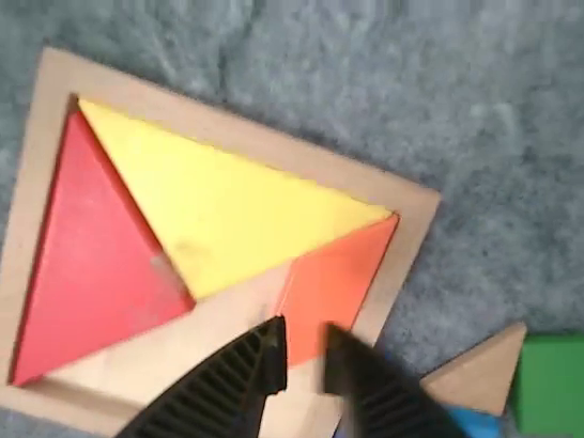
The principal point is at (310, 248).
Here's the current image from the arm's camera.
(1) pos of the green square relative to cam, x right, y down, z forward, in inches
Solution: 3.5, 1.8, 6.6
